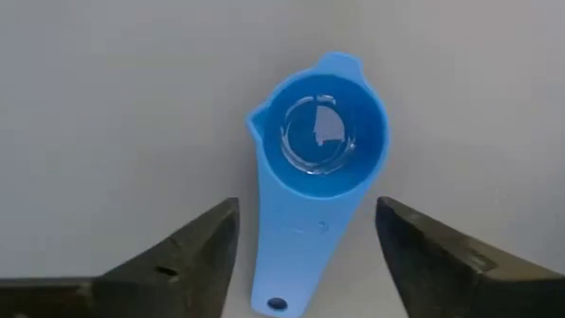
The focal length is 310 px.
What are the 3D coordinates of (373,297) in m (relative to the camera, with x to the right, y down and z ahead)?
(0.059, 0.089, 0.195)

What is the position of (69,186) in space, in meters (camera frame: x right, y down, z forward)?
(-0.132, 0.017, 0.191)

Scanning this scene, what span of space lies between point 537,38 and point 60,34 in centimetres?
29.1

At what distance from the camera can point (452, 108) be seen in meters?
0.190

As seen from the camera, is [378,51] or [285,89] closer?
[285,89]

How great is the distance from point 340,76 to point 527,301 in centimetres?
11.2

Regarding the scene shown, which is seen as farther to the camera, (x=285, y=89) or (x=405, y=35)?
(x=405, y=35)

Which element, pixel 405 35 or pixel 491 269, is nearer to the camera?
pixel 491 269

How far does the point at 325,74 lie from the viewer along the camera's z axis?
0.141m

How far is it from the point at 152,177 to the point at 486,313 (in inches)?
7.11

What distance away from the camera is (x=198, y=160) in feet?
0.627

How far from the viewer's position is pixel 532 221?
0.619 feet

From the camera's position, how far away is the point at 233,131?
0.191m

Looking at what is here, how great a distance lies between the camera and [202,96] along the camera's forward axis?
0.191 meters

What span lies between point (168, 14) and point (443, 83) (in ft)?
0.573

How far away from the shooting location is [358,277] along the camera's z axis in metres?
0.195

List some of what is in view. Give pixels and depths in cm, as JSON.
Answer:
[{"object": "small blue plastic measuring cup", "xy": [312, 177], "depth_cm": 16.6}]

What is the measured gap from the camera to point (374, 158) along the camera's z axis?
0.154 metres
